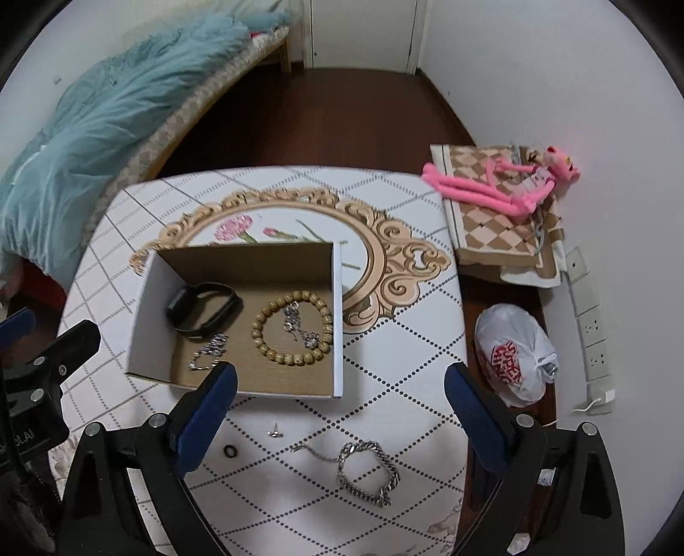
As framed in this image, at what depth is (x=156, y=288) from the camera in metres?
0.204

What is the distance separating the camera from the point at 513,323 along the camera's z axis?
58.6 centimetres

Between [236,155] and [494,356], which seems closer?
[494,356]

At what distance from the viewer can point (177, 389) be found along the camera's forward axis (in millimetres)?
215

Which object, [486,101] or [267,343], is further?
[486,101]

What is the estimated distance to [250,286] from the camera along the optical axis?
25.9cm

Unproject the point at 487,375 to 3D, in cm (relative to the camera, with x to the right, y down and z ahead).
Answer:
(38.0, 21.9, 58.2)

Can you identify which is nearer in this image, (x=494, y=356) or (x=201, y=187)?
(x=201, y=187)

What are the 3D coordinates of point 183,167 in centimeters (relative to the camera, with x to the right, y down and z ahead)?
(-75.6, -59.6, 100.6)

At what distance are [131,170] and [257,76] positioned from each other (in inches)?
74.13

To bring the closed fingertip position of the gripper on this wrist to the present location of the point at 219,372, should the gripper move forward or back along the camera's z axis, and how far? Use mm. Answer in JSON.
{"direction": "back", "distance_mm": 37}

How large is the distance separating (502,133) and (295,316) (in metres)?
1.079

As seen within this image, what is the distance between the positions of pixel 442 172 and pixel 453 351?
64.3cm

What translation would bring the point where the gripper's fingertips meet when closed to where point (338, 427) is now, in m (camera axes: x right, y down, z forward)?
(-0.002, 0.083, 0.079)

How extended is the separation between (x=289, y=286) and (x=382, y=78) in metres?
2.039

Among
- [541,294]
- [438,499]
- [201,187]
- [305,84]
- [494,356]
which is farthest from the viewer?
[305,84]

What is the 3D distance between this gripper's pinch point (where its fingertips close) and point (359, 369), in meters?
0.109

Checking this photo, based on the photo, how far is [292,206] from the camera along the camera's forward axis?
312 mm

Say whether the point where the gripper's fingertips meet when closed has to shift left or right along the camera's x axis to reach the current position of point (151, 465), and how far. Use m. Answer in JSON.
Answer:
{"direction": "left", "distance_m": 0.050}

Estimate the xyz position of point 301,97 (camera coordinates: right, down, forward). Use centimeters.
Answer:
(-24.0, -119.7, 130.1)

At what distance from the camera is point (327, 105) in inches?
48.85

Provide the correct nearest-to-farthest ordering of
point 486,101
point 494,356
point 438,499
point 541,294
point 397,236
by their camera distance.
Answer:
point 438,499 → point 397,236 → point 494,356 → point 541,294 → point 486,101

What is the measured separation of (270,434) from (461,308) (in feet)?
0.739

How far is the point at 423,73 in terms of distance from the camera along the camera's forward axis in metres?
1.499

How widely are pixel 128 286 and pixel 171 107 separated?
0.526 m

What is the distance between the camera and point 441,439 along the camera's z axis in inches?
7.96

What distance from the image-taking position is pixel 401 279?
10.70 inches
